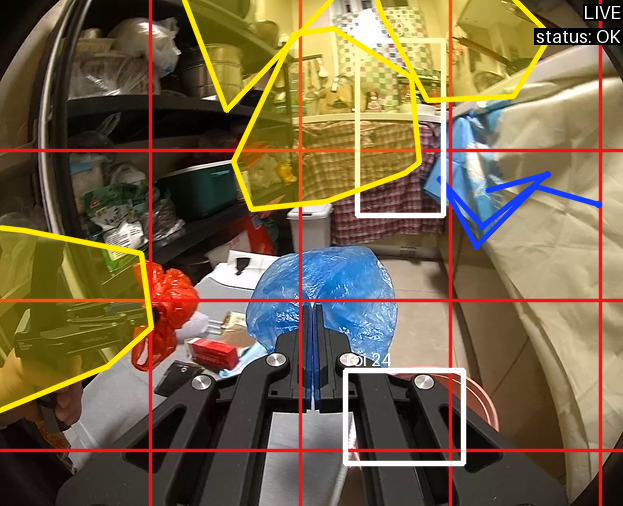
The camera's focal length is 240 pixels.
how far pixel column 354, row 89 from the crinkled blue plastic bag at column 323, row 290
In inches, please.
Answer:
68.2
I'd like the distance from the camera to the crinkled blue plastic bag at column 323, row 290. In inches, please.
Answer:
5.5
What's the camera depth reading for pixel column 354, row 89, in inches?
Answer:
53.9
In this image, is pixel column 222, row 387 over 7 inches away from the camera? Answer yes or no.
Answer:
No
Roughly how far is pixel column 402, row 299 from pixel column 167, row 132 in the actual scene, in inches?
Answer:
48.3
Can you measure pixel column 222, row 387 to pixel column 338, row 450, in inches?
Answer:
9.6
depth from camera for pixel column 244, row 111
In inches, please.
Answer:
29.2
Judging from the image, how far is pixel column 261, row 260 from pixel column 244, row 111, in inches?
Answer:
21.9
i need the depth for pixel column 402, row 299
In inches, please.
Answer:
39.8
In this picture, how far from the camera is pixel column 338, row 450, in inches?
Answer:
8.4
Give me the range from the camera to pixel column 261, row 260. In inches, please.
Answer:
26.3
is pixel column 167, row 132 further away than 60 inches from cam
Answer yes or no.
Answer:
No
